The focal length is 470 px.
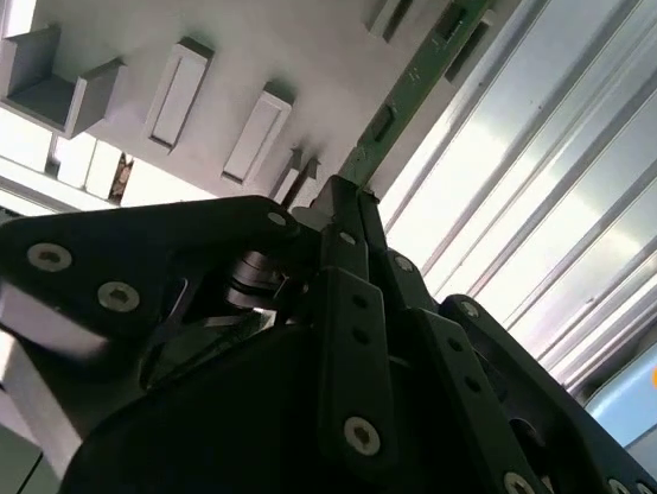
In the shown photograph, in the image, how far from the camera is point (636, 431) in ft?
1.14

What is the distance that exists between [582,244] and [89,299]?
1.001ft

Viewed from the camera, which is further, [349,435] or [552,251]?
[552,251]

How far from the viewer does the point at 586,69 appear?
24.6cm

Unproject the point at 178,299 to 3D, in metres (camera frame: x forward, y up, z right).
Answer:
(0.096, -0.011, -0.031)

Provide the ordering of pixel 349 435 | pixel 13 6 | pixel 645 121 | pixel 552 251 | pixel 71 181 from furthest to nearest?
1. pixel 552 251
2. pixel 71 181
3. pixel 645 121
4. pixel 13 6
5. pixel 349 435

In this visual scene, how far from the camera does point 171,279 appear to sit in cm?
9.0

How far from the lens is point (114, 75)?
237 mm

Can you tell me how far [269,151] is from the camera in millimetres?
262

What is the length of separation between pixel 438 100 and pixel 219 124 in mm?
118

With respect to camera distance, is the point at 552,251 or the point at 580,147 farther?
the point at 552,251

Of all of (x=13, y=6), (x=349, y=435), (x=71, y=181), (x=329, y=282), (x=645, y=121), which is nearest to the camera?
(x=349, y=435)

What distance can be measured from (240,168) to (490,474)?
218 millimetres

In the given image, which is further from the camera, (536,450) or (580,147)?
(580,147)

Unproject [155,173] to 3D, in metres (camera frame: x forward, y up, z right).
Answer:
(0.279, 0.044, -0.104)

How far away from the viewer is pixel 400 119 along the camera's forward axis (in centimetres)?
16.1

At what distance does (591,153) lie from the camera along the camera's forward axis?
0.27m

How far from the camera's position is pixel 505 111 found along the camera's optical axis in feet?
0.85

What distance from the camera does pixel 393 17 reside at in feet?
0.69

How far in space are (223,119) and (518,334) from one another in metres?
0.25

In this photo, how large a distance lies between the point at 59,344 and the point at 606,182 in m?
0.30

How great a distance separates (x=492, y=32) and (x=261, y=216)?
0.16 metres

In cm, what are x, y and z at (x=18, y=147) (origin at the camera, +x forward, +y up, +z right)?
(27.1, 5.9, -18.5)
